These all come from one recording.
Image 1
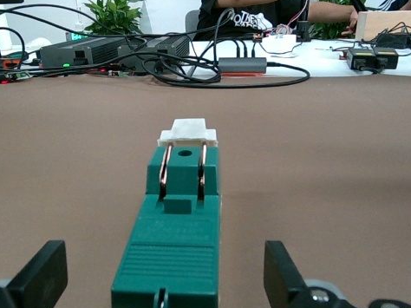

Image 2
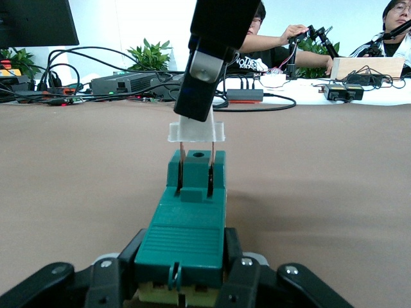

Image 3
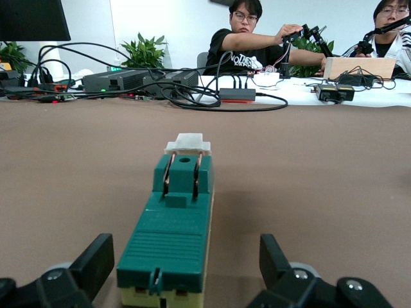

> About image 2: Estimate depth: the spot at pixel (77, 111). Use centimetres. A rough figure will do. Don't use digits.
Fifty-six centimetres
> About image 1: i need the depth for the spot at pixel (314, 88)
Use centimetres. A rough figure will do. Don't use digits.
Fifty-three centimetres
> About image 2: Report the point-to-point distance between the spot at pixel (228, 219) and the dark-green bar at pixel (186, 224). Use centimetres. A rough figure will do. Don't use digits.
Six centimetres
